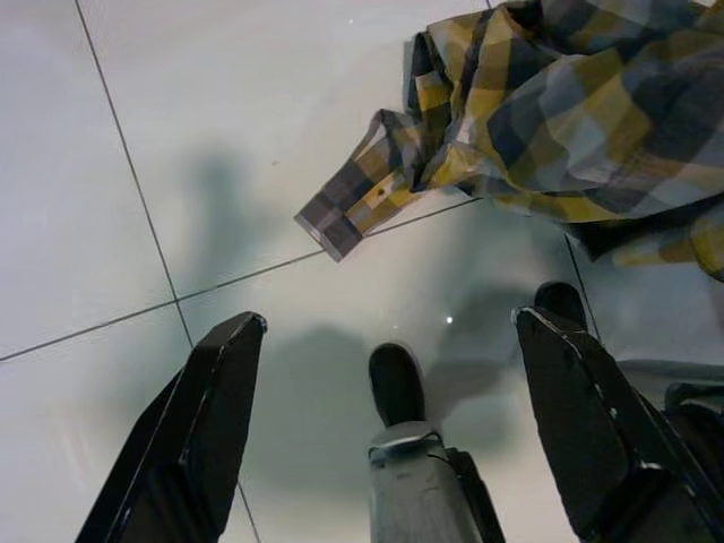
<question>What's the depth of the surface at x=92, y=362 in this frame in cm?</question>
<answer>Around 67.9 cm</answer>
<question>Would you say the surface at x=112, y=132 is behind the surface at x=717, y=401, depth-wise, from the camera's view?</question>
<answer>Yes</answer>
<question>What's the length of the vector from the surface at x=477, y=384 to the surface at x=717, y=401 in cm?</question>
<answer>Around 36.6 cm</answer>
